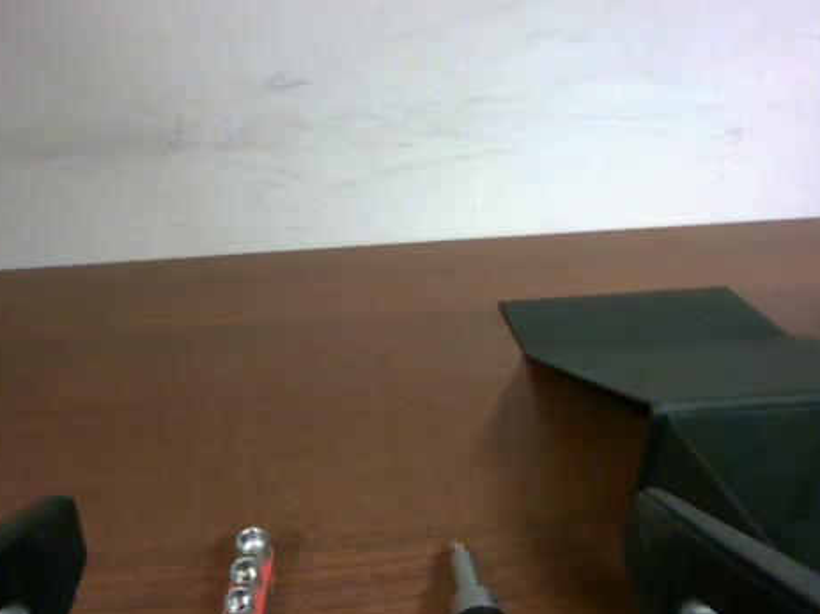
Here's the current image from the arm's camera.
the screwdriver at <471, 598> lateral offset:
1.9 inches right
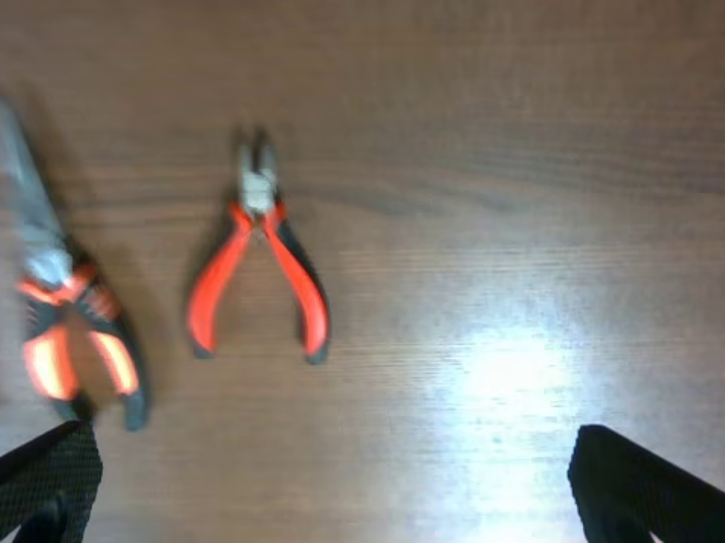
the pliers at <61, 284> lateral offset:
4.9 inches left
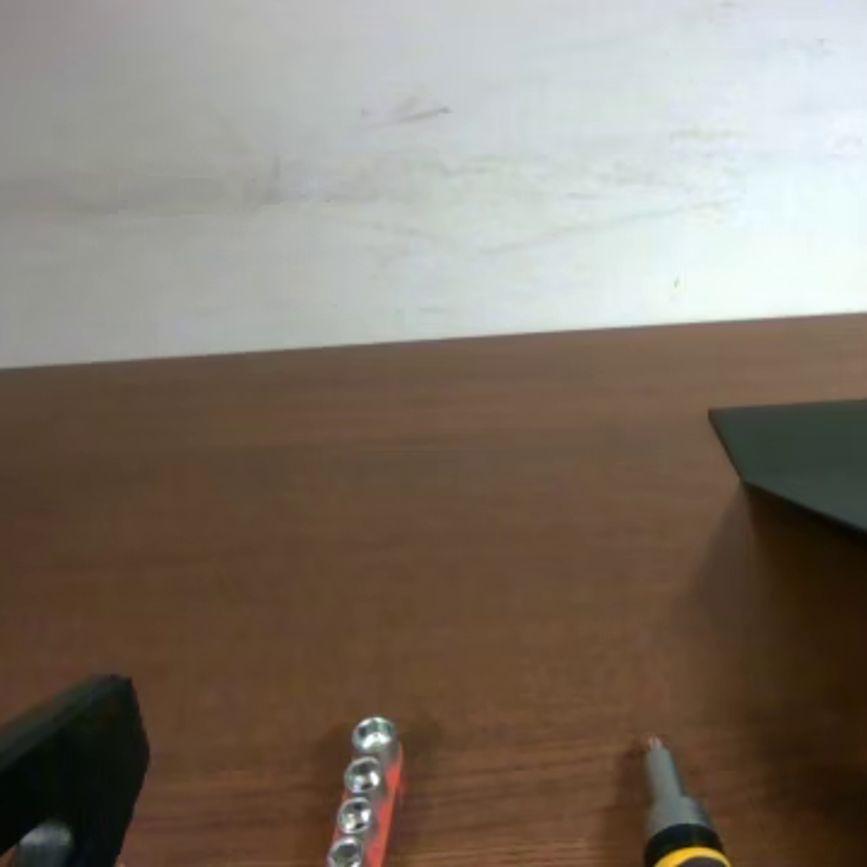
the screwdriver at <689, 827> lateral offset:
2.1 inches right
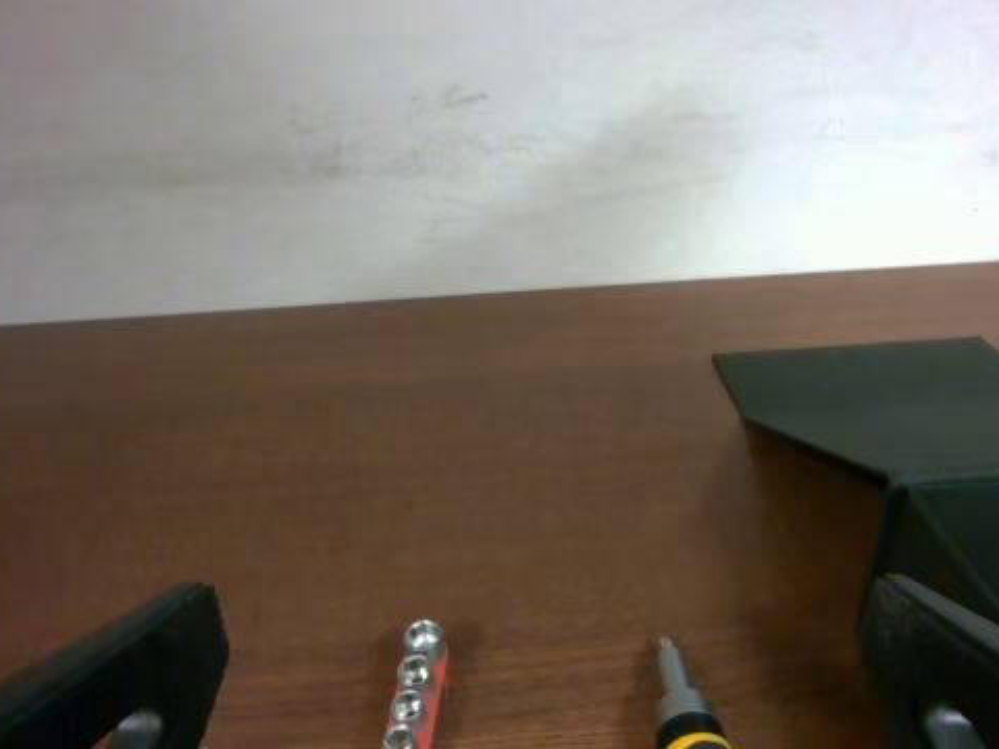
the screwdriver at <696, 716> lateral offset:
2.1 inches right
